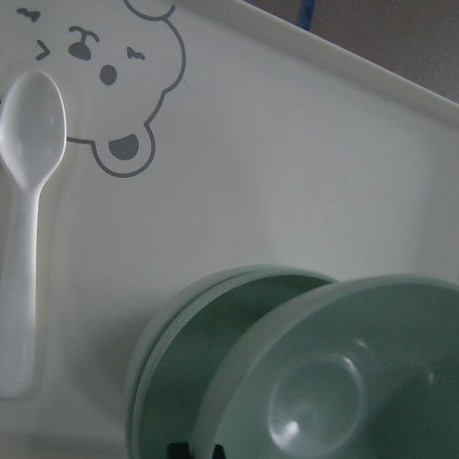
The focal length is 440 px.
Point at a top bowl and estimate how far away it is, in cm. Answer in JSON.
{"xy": [356, 383], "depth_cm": 19.8}
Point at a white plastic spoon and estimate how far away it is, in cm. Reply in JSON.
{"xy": [26, 240], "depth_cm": 21.9}
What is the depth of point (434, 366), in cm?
19.1
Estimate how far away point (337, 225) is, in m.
0.290
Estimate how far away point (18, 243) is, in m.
0.218
